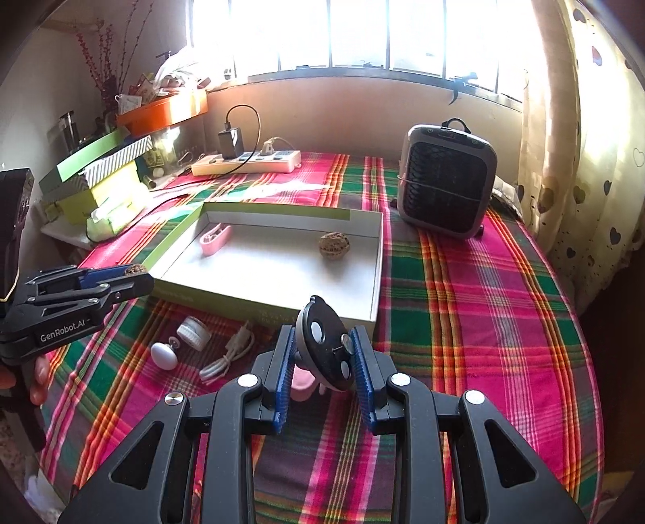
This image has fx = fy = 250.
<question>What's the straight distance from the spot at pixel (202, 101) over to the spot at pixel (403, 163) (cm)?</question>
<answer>around 59.9 centimetres</answer>
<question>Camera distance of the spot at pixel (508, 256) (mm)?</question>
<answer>around 263 millimetres</answer>
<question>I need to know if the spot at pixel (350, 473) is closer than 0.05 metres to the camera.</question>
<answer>no</answer>
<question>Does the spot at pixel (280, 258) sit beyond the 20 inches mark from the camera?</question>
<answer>no</answer>
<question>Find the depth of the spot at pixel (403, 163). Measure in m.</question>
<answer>around 0.267 metres</answer>
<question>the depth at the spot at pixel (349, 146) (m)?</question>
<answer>around 0.573 metres</answer>
